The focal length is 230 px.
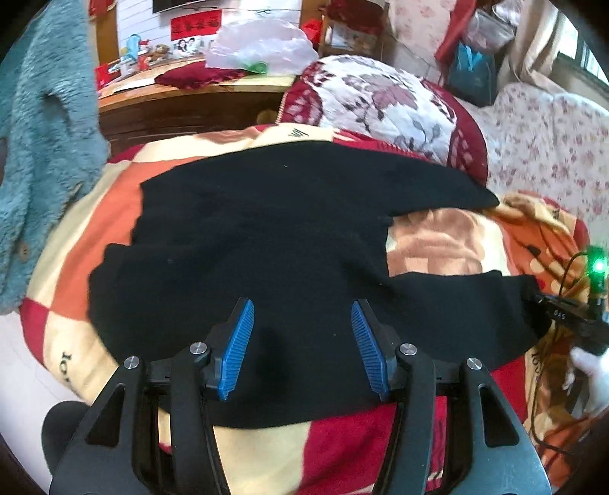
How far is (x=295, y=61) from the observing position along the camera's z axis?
22.41 inches

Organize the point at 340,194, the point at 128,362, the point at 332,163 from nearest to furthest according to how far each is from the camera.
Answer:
the point at 128,362, the point at 340,194, the point at 332,163

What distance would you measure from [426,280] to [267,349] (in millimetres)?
153

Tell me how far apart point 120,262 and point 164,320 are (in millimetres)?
72

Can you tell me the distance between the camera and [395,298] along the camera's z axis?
0.18 meters

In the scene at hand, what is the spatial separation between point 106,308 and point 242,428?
14.4 centimetres

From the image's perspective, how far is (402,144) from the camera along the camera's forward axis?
1.379ft

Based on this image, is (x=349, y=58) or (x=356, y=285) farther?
(x=349, y=58)

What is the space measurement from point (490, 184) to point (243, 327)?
647mm

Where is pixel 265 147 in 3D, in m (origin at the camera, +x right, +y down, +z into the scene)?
(-0.044, -0.123, 0.266)

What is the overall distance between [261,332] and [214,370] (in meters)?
0.09

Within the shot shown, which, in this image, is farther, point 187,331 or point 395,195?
point 395,195

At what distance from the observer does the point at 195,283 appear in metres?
0.17

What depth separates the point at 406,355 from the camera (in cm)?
7.2

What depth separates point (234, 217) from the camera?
199mm

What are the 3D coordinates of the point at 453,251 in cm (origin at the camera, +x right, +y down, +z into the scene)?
(19.2, 0.3, 25.3)

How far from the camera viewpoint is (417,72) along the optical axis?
987 mm

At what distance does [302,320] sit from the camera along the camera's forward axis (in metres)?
0.17

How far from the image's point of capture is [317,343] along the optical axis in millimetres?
160

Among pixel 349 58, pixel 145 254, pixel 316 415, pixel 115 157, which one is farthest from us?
pixel 349 58

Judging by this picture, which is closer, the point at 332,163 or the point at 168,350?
the point at 168,350

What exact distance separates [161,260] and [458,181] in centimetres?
44.8

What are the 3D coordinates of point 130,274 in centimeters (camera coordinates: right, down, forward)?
(-14.4, 2.2, 15.8)
